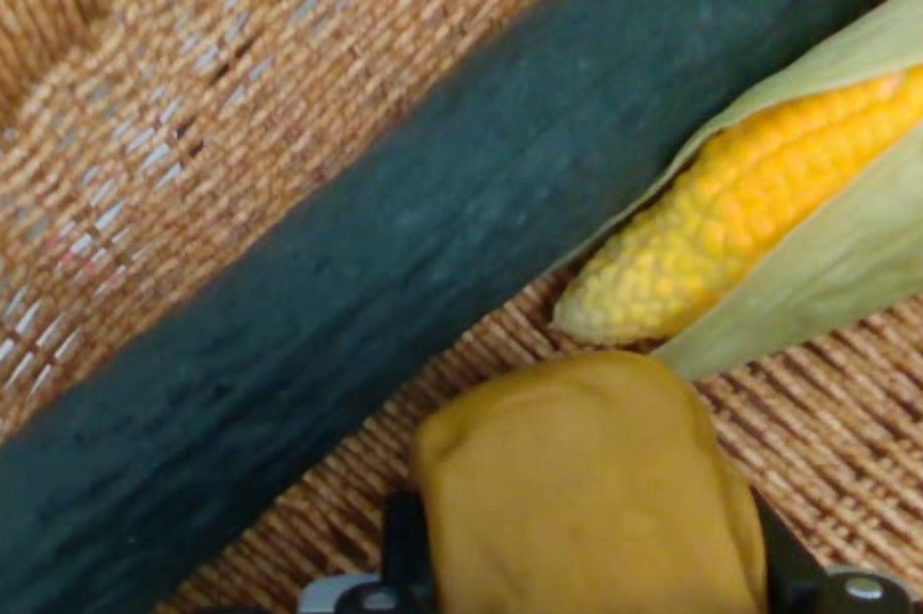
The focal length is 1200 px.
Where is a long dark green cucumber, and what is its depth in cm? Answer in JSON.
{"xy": [28, 565], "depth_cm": 17.4}
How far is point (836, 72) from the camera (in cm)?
19.9
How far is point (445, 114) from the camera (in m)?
0.207
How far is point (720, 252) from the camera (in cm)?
21.0
